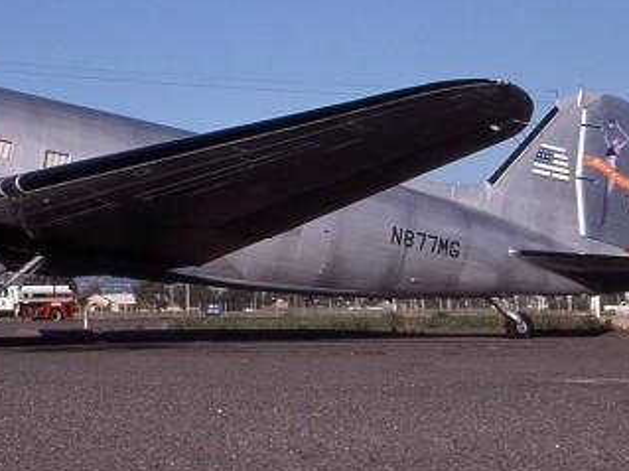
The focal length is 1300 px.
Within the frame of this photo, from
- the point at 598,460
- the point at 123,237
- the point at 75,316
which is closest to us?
the point at 598,460

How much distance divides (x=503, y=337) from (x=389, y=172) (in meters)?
7.31

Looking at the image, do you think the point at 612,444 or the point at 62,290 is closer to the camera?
the point at 612,444

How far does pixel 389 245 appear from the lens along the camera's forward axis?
2083 cm

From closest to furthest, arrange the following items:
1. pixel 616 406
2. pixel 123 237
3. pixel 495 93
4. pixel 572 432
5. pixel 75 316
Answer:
pixel 572 432
pixel 616 406
pixel 495 93
pixel 123 237
pixel 75 316

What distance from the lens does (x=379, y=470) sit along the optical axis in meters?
5.41

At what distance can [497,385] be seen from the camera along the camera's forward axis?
1009 centimetres

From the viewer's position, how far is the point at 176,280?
19.2m

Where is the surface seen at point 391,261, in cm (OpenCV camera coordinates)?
(122, 41, 2088)

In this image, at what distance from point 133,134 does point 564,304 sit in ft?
195

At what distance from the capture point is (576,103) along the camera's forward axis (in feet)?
77.7

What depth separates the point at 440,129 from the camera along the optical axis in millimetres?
15436

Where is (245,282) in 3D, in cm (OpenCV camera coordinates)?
(-105, 72, 1976)

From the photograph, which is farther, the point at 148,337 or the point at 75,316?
the point at 75,316

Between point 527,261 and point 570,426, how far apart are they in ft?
50.3

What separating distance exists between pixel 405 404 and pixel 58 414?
7.35ft

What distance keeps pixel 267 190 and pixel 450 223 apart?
18.8 ft

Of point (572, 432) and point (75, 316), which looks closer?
point (572, 432)

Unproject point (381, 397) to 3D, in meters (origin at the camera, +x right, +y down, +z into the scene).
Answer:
(0.45, 1.11, 8.96)

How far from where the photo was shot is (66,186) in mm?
15108

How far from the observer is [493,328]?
29.7 meters

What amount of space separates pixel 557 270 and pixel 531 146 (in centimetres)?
247

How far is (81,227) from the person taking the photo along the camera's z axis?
16465 mm
